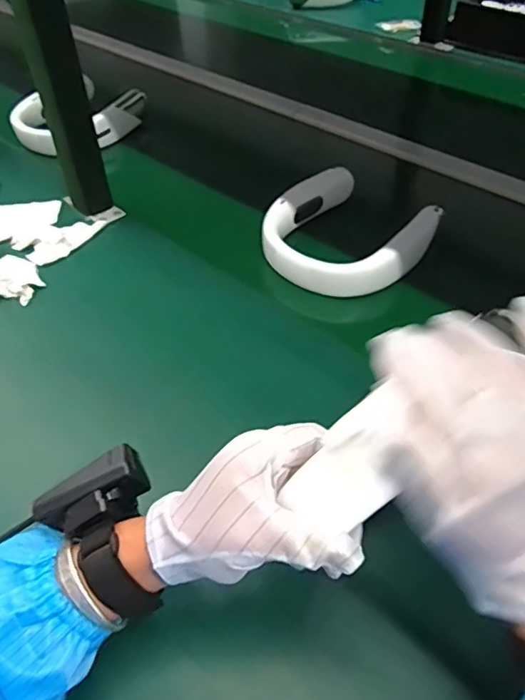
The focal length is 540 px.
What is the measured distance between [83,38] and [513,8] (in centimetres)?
97.0

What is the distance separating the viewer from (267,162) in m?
1.71

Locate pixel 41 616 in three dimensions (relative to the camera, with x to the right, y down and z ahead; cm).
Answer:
(-12.7, 15.3, 31.2)

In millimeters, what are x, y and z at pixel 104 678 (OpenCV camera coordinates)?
(-105, 219, 362)

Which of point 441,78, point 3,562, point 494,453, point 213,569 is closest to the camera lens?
point 494,453

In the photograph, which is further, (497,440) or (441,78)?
(441,78)

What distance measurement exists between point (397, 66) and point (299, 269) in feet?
2.86

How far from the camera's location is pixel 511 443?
0.25 meters

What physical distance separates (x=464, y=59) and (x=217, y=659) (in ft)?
4.02

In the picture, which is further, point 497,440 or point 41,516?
point 41,516

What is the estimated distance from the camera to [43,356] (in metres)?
0.65

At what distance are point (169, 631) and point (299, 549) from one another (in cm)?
16.6

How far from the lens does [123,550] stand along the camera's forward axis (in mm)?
320

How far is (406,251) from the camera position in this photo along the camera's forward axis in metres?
0.63

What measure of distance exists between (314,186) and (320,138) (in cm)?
101.3

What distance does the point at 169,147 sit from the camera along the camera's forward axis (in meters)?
1.69

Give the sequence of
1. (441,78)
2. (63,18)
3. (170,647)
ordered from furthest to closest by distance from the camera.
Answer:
(441,78) > (63,18) > (170,647)

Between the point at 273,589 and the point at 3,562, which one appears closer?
the point at 3,562

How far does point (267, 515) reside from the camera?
286mm

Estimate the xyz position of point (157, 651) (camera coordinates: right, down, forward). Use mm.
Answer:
(-72, 208, 375)

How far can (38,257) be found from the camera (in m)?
0.68

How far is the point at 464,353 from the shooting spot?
287mm

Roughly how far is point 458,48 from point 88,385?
1.07m
